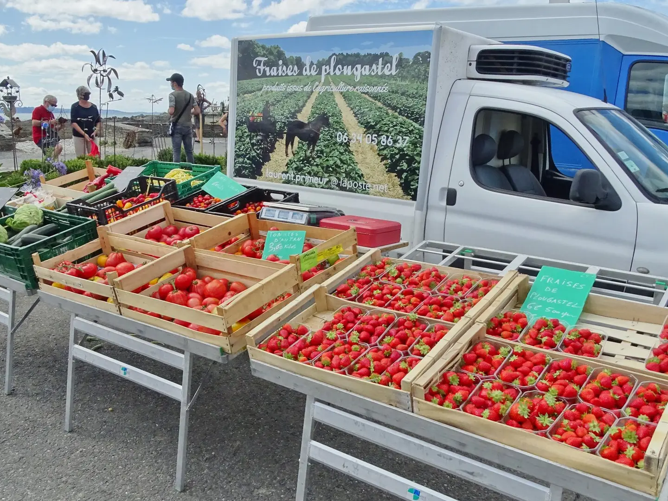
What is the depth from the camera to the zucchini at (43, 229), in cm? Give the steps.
Opposite edges: (33, 233), (56, 223)
True span across the line of sight ≈ 19.0 cm
Apparent span = √((56 − 33)² + (233 − 223)²) = 25 px
Focal length ≈ 590 px
Depth = focal length × true span ÷ apparent span = 590 × 19.0 ÷ 25 = 448.4 cm
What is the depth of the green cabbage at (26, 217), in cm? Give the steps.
Opposite edges: (6, 222), (43, 211)
True span across the line of sight ≈ 29.7 cm
Apparent span = √((43 − 6)² + (222 − 211)²) = 39 px
Depth = focal length × true span ÷ apparent span = 590 × 29.7 ÷ 39 = 449.3 cm
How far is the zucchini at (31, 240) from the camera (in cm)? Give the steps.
Opposite edges: (14, 245), (44, 235)
True span across the line of sight ≈ 22.5 cm
Apparent span = √((44 − 14)² + (245 − 235)²) = 32 px
Depth = focal length × true span ÷ apparent span = 590 × 22.5 ÷ 32 = 414.8 cm
